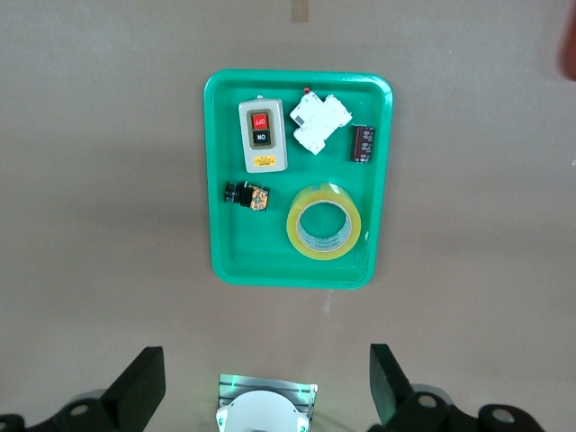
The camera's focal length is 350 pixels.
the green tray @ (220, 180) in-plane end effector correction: 0.098 m to the left and 0.090 m up
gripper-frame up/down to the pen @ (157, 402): not found
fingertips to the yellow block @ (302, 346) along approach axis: not in view
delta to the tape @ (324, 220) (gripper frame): 0.064 m to the right, 0.025 m up and 0.408 m forward
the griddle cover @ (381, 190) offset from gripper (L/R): not in this picture
